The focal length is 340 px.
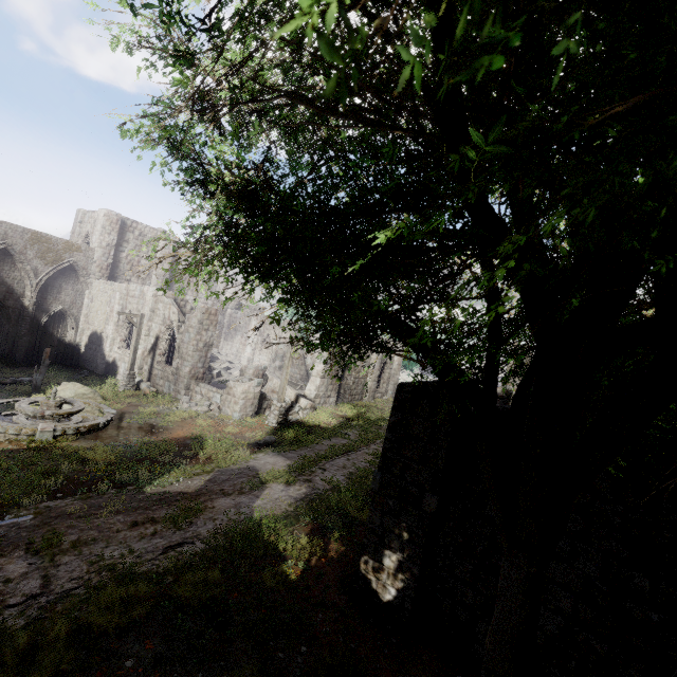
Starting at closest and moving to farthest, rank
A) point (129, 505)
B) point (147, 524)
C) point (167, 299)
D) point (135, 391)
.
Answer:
point (147, 524)
point (129, 505)
point (135, 391)
point (167, 299)

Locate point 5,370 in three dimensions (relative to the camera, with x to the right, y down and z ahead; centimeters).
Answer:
(-2102, 204, 2139)

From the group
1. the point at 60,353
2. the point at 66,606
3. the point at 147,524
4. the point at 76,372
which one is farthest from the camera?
the point at 60,353

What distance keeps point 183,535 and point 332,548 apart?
3.64 metres

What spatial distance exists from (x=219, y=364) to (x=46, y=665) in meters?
26.4

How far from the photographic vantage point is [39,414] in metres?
12.1

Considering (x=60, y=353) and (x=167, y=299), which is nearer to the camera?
(x=167, y=299)

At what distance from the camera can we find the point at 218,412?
1808 centimetres

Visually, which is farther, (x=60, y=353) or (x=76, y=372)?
(x=60, y=353)

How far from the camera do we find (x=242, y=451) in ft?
45.1

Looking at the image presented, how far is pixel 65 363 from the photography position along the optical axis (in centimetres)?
2784

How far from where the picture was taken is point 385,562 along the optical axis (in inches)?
273

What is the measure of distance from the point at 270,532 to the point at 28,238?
1130 inches

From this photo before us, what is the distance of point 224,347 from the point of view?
40.2 m

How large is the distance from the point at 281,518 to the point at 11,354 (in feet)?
89.9

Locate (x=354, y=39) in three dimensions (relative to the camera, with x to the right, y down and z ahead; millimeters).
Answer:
(21, -380, 430)

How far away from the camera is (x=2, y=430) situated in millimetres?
10984

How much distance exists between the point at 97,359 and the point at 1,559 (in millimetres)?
24034

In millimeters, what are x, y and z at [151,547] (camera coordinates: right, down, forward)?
(-4076, 4561, 7391)

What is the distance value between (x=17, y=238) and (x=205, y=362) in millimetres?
16920

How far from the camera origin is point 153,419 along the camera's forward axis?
15375 millimetres

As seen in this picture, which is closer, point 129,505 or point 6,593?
point 6,593

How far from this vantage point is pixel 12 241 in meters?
23.5
